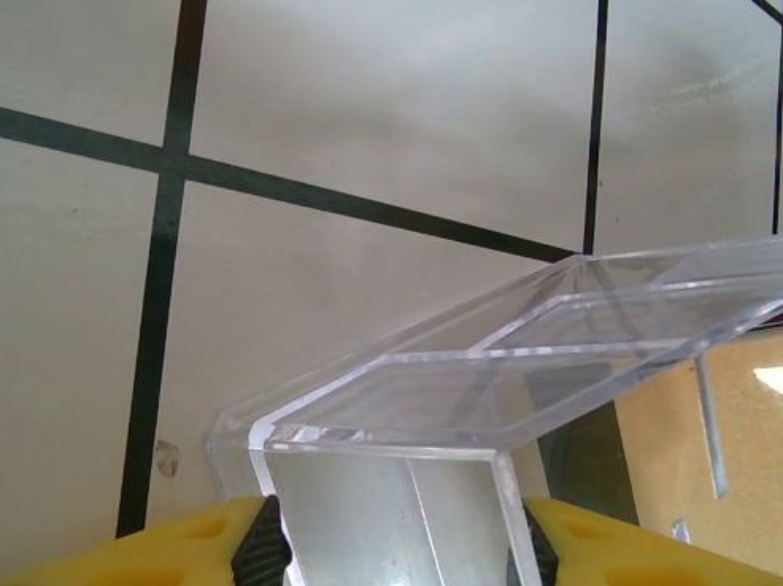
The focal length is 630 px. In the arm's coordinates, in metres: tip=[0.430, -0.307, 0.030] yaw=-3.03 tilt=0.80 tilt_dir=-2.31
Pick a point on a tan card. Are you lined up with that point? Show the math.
Tan card: pixel (769, 502)
Spot straight below the gripper: (340, 505)
Error right in the image ≈ 0.050 m
Error up in the image ≈ 0.001 m
Image right, in the arm's axes = (cos(yaw), sin(yaw)) = (cos(-3.03), sin(-3.03)) = (-0.994, -0.111)
Image up, in the arm's axes = (-sin(yaw), cos(yaw)) = (0.111, -0.994)
Move = error right × image right + error up × image up = 0.050 × (-0.994, -0.111) + 0.001 × (0.111, -0.994) = (-0.050, -0.007) m
Target = tip + move = (0.430, -0.307) + (-0.050, -0.007) = (0.380, -0.314) m
Length of the move = √((-0.050)² + (-0.007)²) = 0.050 m
Lined up (within 0.02 m)? 0.050 ≥ 0.02, so no
